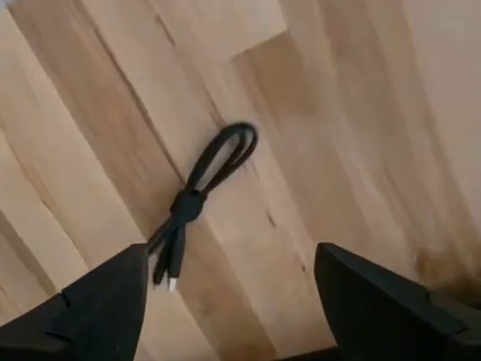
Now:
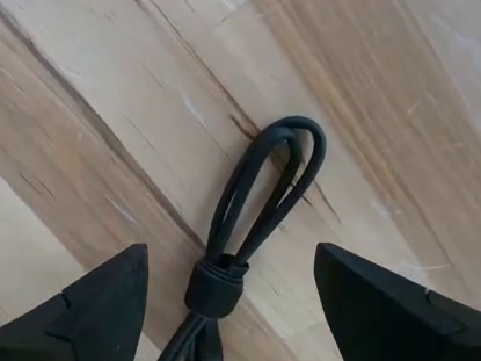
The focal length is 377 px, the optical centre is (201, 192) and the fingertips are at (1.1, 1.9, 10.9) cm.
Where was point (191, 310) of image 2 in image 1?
[172, 214]
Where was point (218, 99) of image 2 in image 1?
[205, 103]
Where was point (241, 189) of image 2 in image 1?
[210, 155]
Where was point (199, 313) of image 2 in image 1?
[176, 217]
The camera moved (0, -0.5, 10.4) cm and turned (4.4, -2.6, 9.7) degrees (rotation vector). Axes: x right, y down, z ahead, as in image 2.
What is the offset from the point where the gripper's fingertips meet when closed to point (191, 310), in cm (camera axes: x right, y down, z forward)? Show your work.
Same point in image 1: (172, 214)
Lens distortion: small
Corrected for the turn = (172, 214) rotated by (-4.4, 2.6, -9.7) degrees = (196, 246)
Disparity in y = 246 - 310 = -64 px
Pixels from centre = 246 - 192 = 54 px
Depth = (focal length * move down - pixels from centre * move ahead) / disparity = (377 * (-0.5) - 54 * 10.4) / (-64) = (-188.5 - 561.6) / (-64) = -750.1 / (-64) = 11.7 cm
Right of the camera = (x - centre x) * depth / focal length = (191 - 201) * 11.7 / 377 = -0.3 cm
Down from the camera = (y - centre y) * depth / focal length = (310 - 192) * 11.7 / 377 = 3.7 cm
From the fingertips = (right, down, depth) - fingertips = (-0.3, 3.7, 11.7) - (1.1, 1.9, 10.9) = (-1.4, 1.8, 0.8) cm
Is that point where the fingertips would close? no
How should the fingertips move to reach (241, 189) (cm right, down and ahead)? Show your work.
Same point in image 1: (210, 155)
Lens distortion: small
Corrected for the turn = (210, 155) rotated by (-4.4, 2.6, -9.7) degrees = (223, 181)
Disparity in x = 223 - 241 = -18 px
Pixels from centre = 223 - 201 = 22 px
Depth = (focal length * move right - pixels from centre * move ahead) / disparity = (377 * 0 - 22 * 10.4) / (-18) = (0 - 228.8) / (-18) = -228.8 / (-18) = 12.7 cm
Right of the camera = (x - centre x) * depth / focal length = (241 - 201) * 12.7 / 377 = 1.3 cm
Down from the camera = (y - centre y) * depth / focal length = (189 - 192) * 12.7 / 377 = -0.1 cm
From the fingertips = (right, down, depth) - fingertips = (1.3, -0.1, 12.7) - (1.1, 1.9, 10.9) = (0.2, -2.0, 1.8) cm
Is that point where the fingertips would close? no
